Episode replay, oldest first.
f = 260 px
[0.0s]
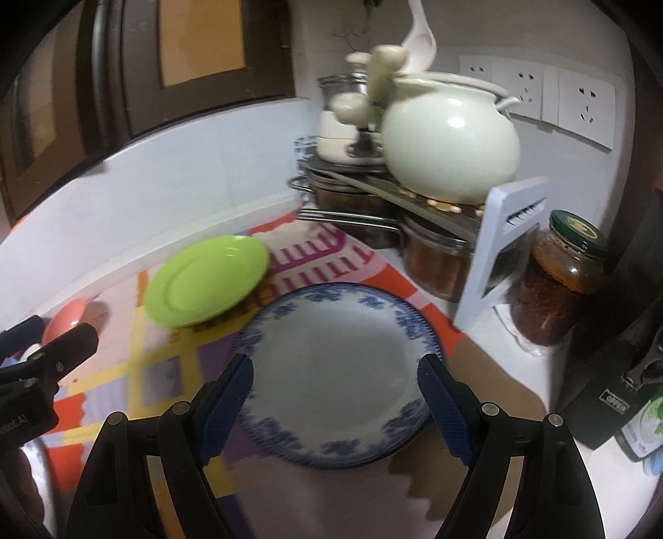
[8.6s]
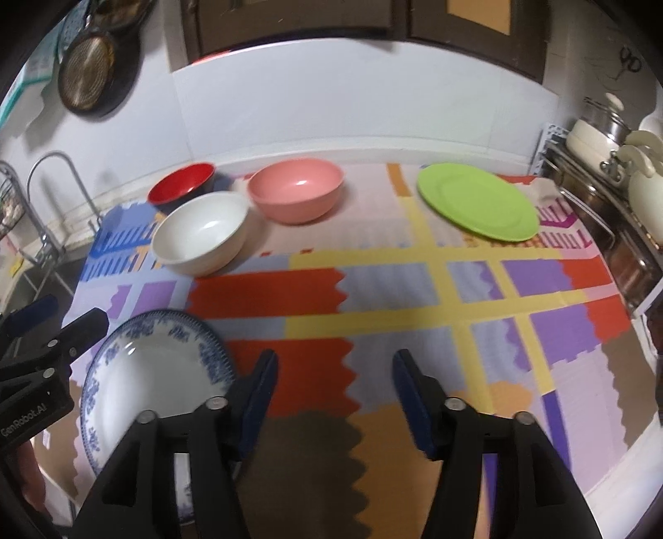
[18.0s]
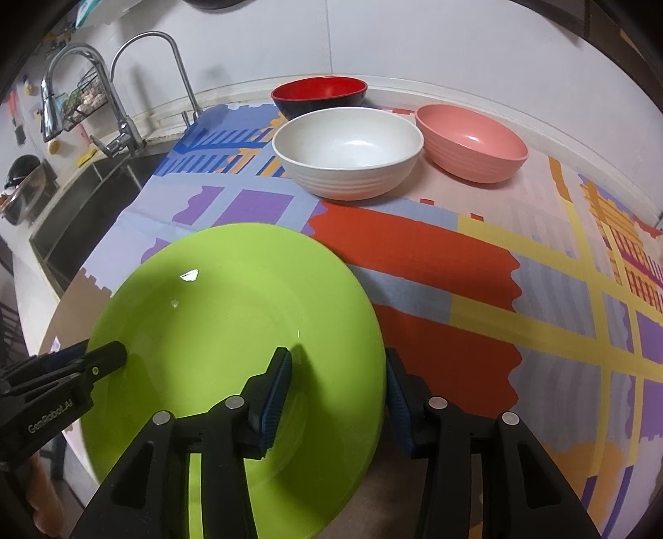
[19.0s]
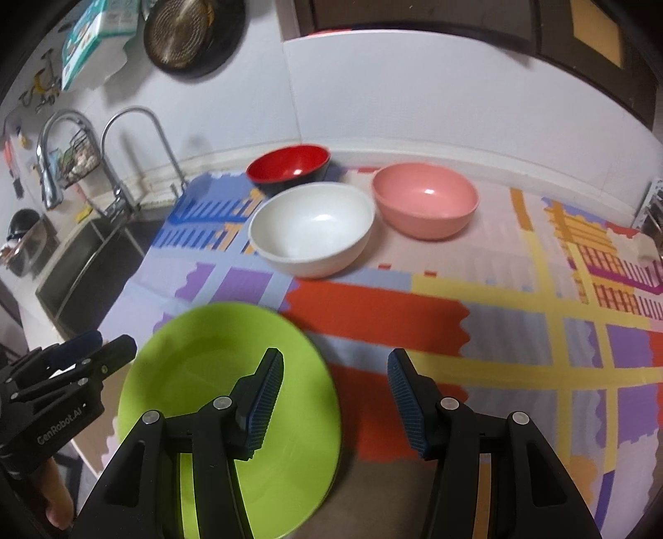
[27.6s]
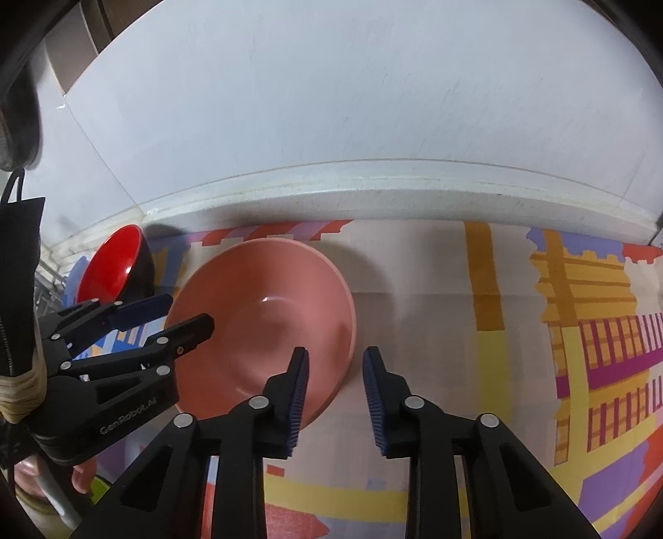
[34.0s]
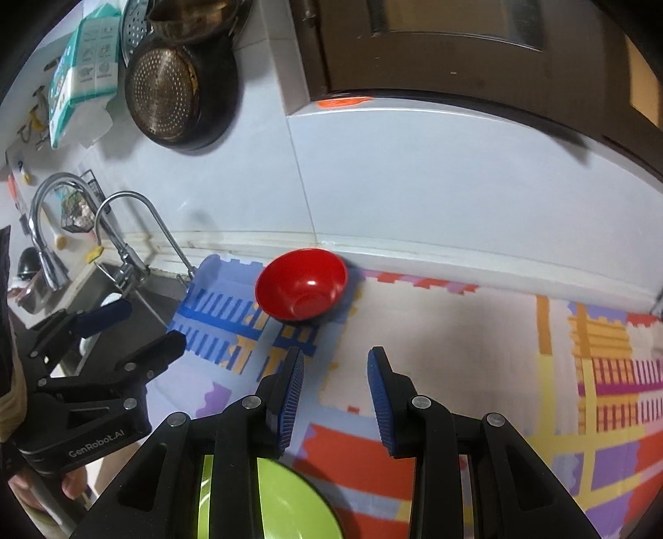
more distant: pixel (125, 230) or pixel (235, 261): Pixel (125, 230)
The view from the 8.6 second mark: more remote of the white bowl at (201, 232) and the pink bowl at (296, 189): The pink bowl
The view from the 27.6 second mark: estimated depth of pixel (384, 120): 15.1 cm
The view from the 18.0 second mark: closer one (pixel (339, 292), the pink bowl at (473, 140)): Pixel (339, 292)
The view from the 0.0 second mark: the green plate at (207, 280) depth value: 36.2 cm
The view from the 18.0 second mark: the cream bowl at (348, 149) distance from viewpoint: 23.1 cm
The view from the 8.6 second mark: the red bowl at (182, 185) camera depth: 35.5 cm
